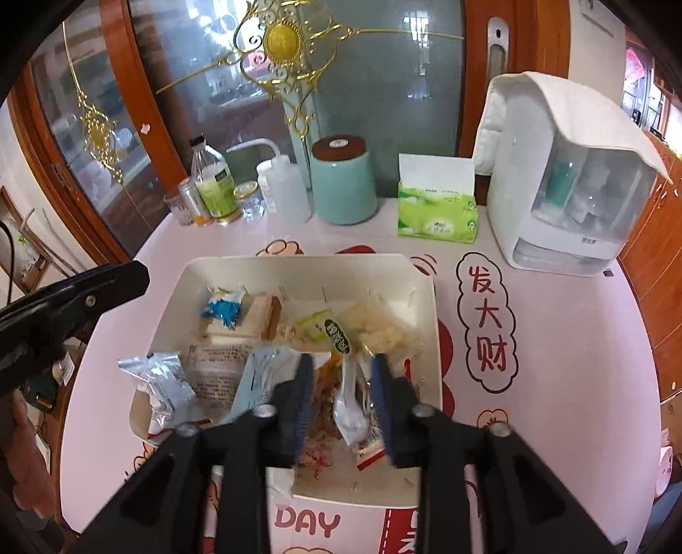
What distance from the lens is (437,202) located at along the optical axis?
362 mm

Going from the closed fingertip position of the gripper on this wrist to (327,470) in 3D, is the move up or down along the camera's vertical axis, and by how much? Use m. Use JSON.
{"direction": "down", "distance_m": 0.149}

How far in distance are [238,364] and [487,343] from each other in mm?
304

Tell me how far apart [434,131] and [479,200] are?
15.9 cm

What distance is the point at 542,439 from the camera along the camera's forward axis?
0.206 meters

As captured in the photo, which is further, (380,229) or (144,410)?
(380,229)

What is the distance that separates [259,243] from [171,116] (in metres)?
0.379

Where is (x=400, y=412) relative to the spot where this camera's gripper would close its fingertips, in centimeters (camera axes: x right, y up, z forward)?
(1.9, -0.4, -4.8)

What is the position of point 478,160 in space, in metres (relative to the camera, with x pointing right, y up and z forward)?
(0.222, 0.218, 0.344)

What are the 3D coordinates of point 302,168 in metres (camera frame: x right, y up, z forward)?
(-0.074, 0.236, 0.448)

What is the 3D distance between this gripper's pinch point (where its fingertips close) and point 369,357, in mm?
152

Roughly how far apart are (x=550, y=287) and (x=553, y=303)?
0.032 meters

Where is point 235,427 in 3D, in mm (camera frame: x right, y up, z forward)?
(-33, -41, 68)

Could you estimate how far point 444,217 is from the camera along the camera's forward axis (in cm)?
36.2

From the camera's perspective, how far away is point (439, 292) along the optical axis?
346 millimetres

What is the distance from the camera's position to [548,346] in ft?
0.893

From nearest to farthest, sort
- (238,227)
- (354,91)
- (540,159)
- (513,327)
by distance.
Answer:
(540,159) → (513,327) → (354,91) → (238,227)

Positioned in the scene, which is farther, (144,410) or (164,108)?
(164,108)

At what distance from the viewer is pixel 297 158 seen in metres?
0.460

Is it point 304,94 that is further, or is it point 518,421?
point 304,94

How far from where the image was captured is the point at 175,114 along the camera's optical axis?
14.89 inches

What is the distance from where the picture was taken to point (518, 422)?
0.228 metres

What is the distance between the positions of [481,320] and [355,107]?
1.322 ft

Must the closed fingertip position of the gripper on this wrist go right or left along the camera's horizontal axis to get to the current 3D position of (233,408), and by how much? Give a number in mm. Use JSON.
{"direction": "left", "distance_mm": 113}

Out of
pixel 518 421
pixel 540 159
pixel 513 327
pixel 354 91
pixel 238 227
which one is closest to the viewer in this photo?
pixel 540 159

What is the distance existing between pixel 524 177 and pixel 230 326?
42.6 centimetres

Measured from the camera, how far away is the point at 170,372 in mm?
227
